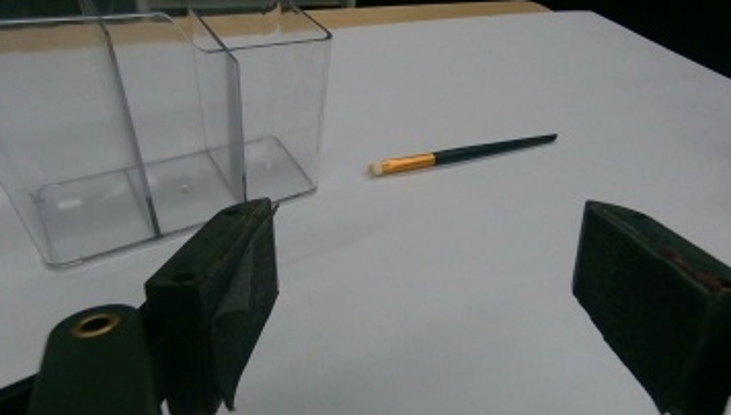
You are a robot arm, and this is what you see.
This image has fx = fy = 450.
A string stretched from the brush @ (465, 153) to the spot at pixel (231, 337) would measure 9.1 inches.
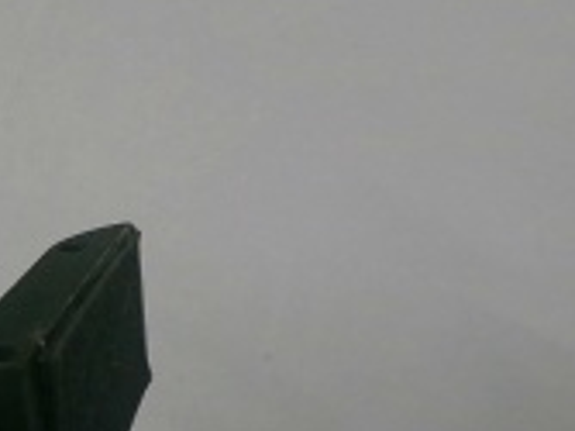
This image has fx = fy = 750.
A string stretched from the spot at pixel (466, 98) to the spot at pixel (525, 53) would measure 1.2 inches.
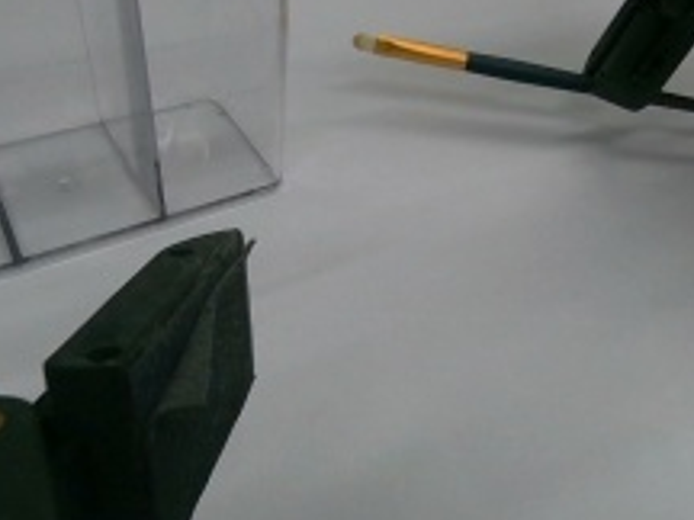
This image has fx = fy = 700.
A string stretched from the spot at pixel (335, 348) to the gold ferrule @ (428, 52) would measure 5.0 inches.
